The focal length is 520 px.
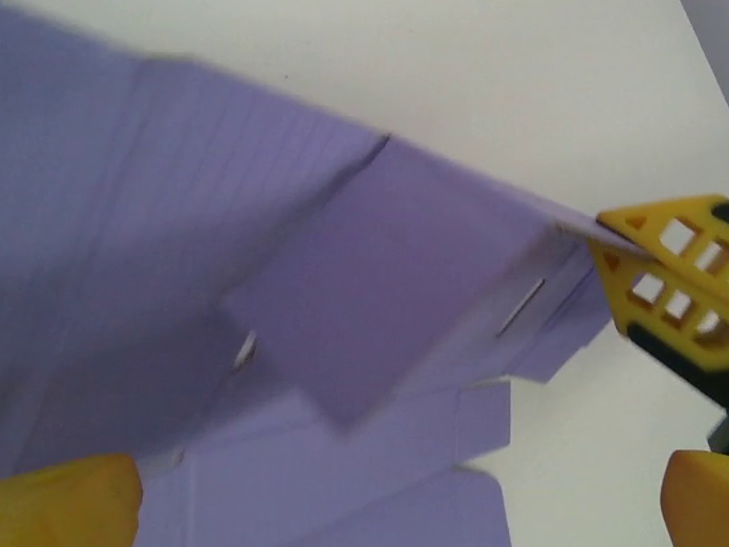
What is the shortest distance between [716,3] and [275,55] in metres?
0.53

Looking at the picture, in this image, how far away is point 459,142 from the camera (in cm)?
33.4

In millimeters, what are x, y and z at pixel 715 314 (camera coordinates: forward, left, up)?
(132, -92, -11)

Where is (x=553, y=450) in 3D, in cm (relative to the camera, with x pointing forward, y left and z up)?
(30.5, -11.3, -10.6)

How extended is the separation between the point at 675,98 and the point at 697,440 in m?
0.33

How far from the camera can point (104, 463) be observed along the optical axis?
0.283 feet

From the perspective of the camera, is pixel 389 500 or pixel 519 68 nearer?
pixel 389 500

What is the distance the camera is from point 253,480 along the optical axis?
21.3 centimetres

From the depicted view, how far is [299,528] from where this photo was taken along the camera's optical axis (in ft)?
0.73

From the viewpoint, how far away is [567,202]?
1.230 ft

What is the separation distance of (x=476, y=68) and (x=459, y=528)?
0.951ft

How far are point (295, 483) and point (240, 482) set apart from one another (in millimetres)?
25

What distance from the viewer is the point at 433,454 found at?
262mm

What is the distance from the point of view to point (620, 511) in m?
0.32

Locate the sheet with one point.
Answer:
[225,260]

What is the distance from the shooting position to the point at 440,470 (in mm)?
263

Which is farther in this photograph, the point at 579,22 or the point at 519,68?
the point at 579,22

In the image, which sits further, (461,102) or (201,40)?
(461,102)
